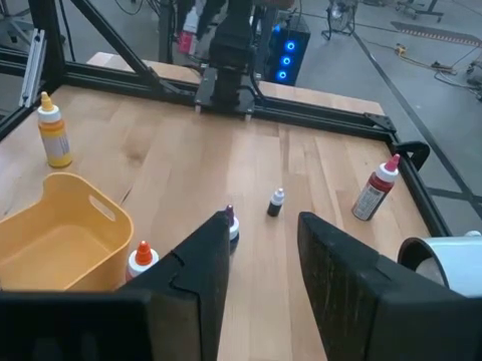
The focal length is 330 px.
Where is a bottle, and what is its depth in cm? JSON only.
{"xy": [51, 123], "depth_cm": 45.5}
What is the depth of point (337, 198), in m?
0.551
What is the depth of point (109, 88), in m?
0.692
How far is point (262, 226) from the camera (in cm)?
47.8
